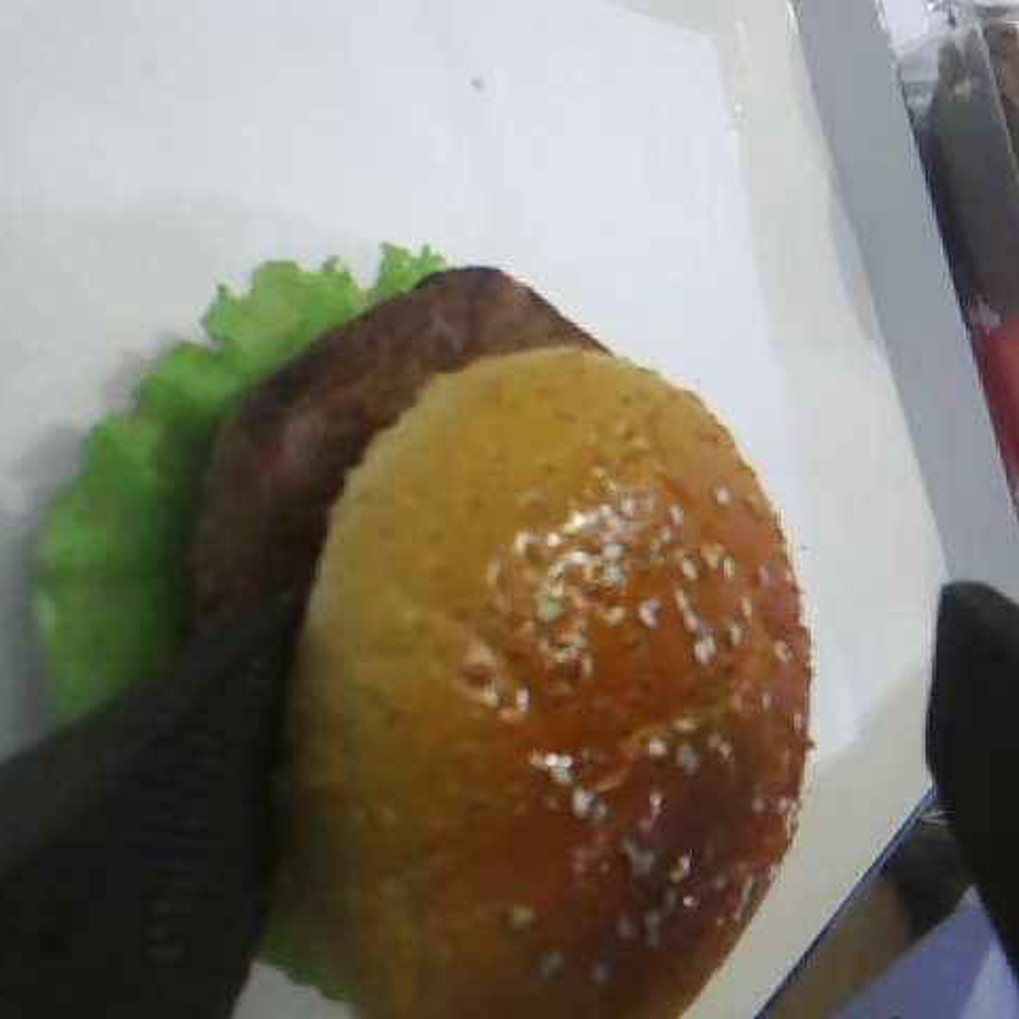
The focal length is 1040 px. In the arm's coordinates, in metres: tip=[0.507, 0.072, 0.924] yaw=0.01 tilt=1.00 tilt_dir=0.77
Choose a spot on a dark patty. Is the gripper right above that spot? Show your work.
Dark patty: at (342, 406)
Spot straight below the gripper: (627, 700)
Gap right in the image ≈ -0.017 m
Gap up in the image ≈ 0.039 m
Image right, in the arm's axes = (cos(yaw), sin(yaw)) = (cos(0.01), sin(0.01)) = (1.000, 0.010)
Image up, in the arm's axes = (-sin(yaw), cos(yaw)) = (-0.010, 1.000)
Move = gap right * image right + gap up * image up = -0.017 * (1.000, 0.010) + 0.039 * (-0.010, 1.000) = (-0.017, 0.039) m
New position = tip + move = (0.507, 0.072) + (-0.017, 0.039) = (0.490, 0.111) m
Distance to move = sqrt((-0.017)^2 + 0.039^2) = 0.043 m
Lined up (within 0.02 m)? 0.043 >= 0.02, so no
